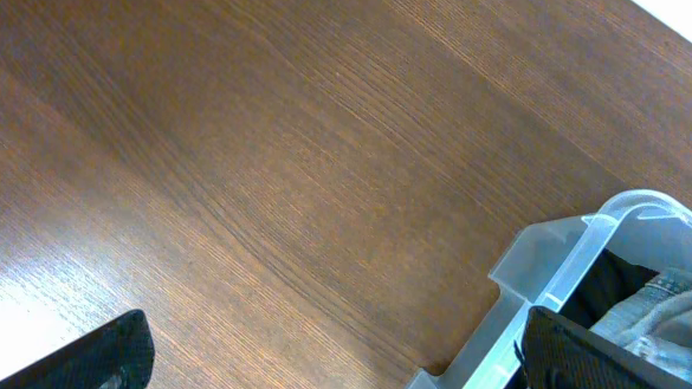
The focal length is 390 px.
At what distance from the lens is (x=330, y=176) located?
1.175ft

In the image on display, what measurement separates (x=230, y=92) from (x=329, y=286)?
205mm

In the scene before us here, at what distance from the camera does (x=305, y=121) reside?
361 millimetres

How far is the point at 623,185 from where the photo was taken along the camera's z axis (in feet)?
1.18

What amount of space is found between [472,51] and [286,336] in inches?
12.53

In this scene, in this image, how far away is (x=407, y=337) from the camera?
34.9cm

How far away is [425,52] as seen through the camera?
0.37 meters

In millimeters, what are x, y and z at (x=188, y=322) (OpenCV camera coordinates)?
(-144, 117, 349)

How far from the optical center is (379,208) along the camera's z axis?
1.169 ft

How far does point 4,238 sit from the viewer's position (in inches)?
13.89

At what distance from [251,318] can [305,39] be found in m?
0.27

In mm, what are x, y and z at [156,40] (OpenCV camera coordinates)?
(-183, -149, 366)

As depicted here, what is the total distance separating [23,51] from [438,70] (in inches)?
15.83

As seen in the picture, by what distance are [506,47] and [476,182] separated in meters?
0.13

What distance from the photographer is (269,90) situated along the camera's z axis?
1.192ft

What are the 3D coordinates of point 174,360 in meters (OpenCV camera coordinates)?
(-0.157, 0.151, 0.346)

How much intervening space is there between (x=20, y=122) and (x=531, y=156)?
48.7 centimetres

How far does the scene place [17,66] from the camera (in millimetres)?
364
